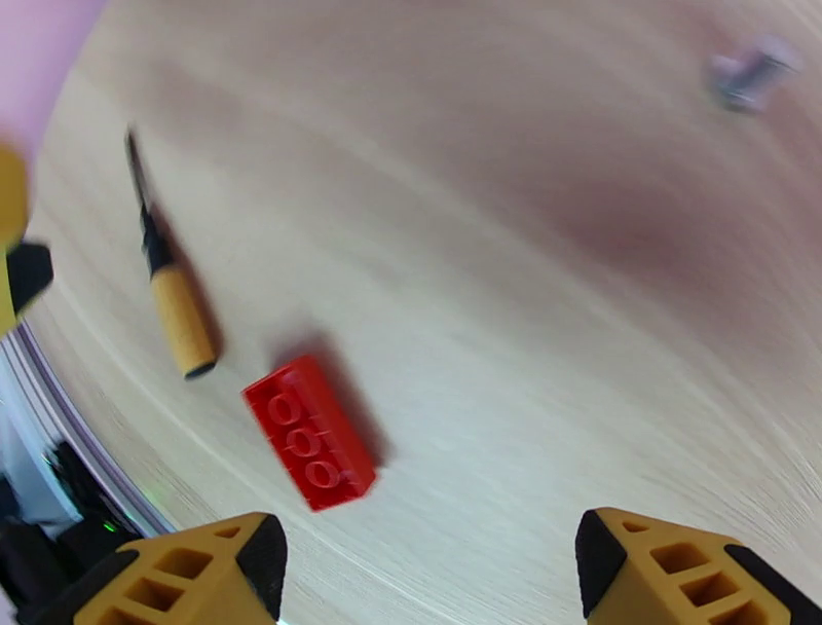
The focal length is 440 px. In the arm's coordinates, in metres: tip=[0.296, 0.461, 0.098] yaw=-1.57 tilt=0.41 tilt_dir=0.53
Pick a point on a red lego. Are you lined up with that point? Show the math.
Red lego: pixel (292, 402)
Spot straight below the gripper: (476, 415)
Error right in the image: about -0.073 m
Error up in the image: about 0.006 m
Image right, in the arm's axes = (cos(yaw), sin(yaw)) = (cos(-1.57), sin(-1.57)) = (0.001, -1.000)
Image up, in the arm's axes = (-sin(yaw), cos(yaw)) = (1.000, 0.001)
Move = error right * image right + error up * image up = -0.073 * (0.001, -1.000) + 0.006 * (1.000, 0.001) = (0.006, 0.073) m
Goal = tip + move = (0.296, 0.461) + (0.006, 0.073) = (0.302, 0.534) m
Distance to move = sqrt(0.006^2 + 0.073^2) = 0.073 m
Lined up (within 0.02 m)? 0.073 >= 0.02, so no
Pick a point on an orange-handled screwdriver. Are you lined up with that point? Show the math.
Orange-handled screwdriver: pixel (181, 316)
Spot straight below the gripper: (476, 415)
Error right in the image: about -0.138 m
Error up in the image: about 0.040 m
Image right, in the arm's axes = (cos(yaw), sin(yaw)) = (cos(-1.57), sin(-1.57)) = (0.001, -1.000)
Image up, in the arm's axes = (-sin(yaw), cos(yaw)) = (1.000, 0.001)
Move = error right * image right + error up * image up = -0.138 * (0.001, -1.000) + 0.040 * (1.000, 0.001) = (0.040, 0.138) m
Goal = tip + move = (0.296, 0.461) + (0.040, 0.138) = (0.336, 0.599) m
Distance to move = sqrt(0.040^2 + 0.138^2) = 0.144 m
Lined up (within 0.02 m)? 0.144 >= 0.02, so no
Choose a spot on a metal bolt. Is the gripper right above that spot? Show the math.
Metal bolt: pixel (743, 81)
Spot straight below the gripper: (476, 415)
Error right in the image: about 0.117 m
Error up in the image: about 0.142 m
Image right, in the arm's axes = (cos(yaw), sin(yaw)) = (cos(-1.57), sin(-1.57)) = (0.001, -1.000)
Image up, in the arm's axes = (-sin(yaw), cos(yaw)) = (1.000, 0.001)
Move = error right * image right + error up * image up = 0.117 * (0.001, -1.000) + 0.142 * (1.000, 0.001) = (0.142, -0.117) m
Goal = tip + move = (0.296, 0.461) + (0.142, -0.117) = (0.438, 0.344) m
Distance to move = sqrt(0.142^2 + (-0.117)^2) = 0.184 m
Lined up (within 0.02 m)? 0.184 >= 0.02, so no
